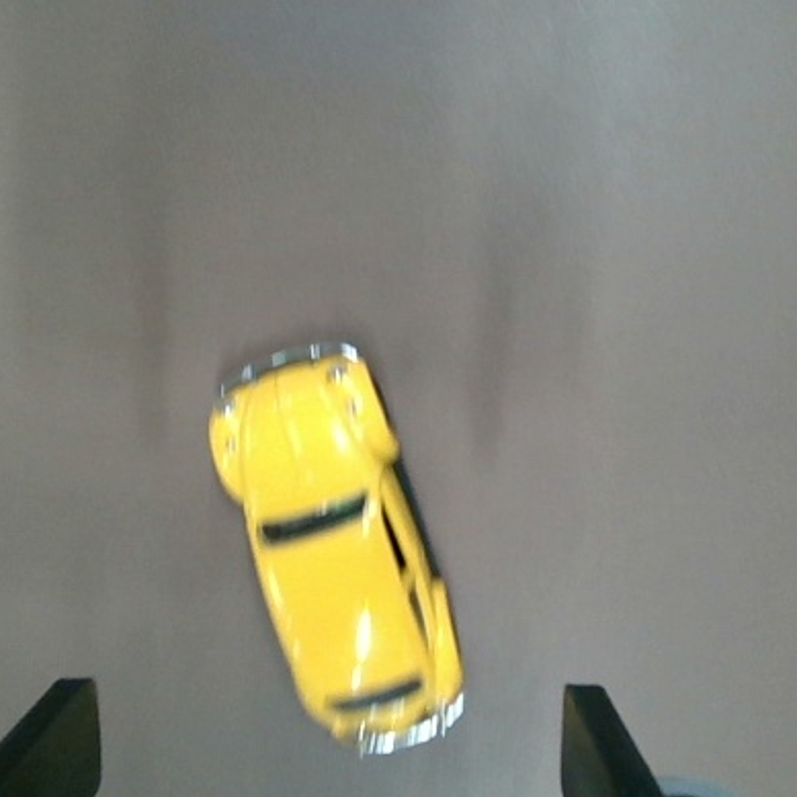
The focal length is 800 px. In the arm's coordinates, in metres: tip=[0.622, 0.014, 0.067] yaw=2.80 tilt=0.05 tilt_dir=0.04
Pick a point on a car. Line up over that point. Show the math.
Car: at (300, 431)
Where the gripper would land: (353, 630)
Offset right in the image ≈ -0.013 m
Offset up in the image ≈ 0.051 m
Image right, in the arm's axes = (cos(yaw), sin(yaw)) = (cos(2.80), sin(2.80)) = (-0.942, 0.335)
Image up, in the arm's axes = (-sin(yaw), cos(yaw)) = (-0.335, -0.942)
Move = offset right * image right + offset up * image up = -0.013 * (-0.942, 0.335) + 0.051 * (-0.335, -0.942) = (-0.005, -0.052) m
Target = tip + move = (0.622, 0.014) + (-0.005, -0.052) = (0.617, -0.038) m
Length of the move = sqrt((-0.005)^2 + (-0.052)^2) = 0.052 m
Lined up before moving (within 0.02 m)? 0.052 >= 0.02, so no
